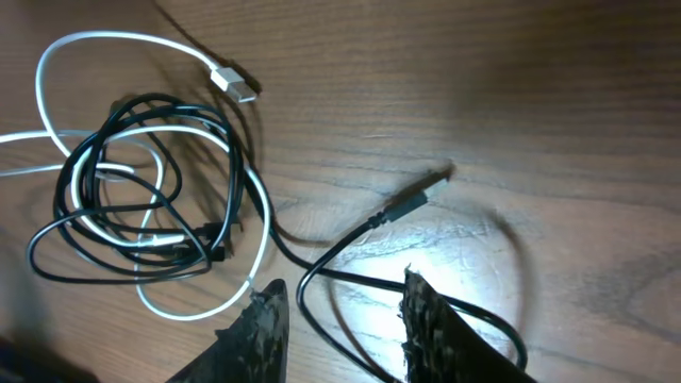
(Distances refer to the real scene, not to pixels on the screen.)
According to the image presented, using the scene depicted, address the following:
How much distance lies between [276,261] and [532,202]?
0.481 feet

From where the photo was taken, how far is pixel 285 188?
0.20 meters

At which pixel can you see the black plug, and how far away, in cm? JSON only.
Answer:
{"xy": [410, 204], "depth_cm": 17.6}

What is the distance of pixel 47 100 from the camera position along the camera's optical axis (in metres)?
0.27

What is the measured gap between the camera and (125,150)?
25.1 cm

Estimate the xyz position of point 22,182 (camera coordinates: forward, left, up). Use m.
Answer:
(0.309, 0.284, 0.007)

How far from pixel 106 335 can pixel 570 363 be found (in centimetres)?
34.9

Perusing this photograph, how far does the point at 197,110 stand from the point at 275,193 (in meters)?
0.07

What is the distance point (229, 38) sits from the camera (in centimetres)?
20.0

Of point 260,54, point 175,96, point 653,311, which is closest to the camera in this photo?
point 653,311

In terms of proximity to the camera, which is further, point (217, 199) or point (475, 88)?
point (217, 199)

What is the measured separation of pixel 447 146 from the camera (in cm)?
16.6

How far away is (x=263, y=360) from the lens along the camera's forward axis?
69mm

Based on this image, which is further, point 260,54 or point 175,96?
point 175,96

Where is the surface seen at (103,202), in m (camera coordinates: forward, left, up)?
(0.271, 0.185, -0.010)

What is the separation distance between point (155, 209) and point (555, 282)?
9.86 inches

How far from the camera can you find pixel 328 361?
21.7 centimetres

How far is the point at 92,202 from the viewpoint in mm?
180
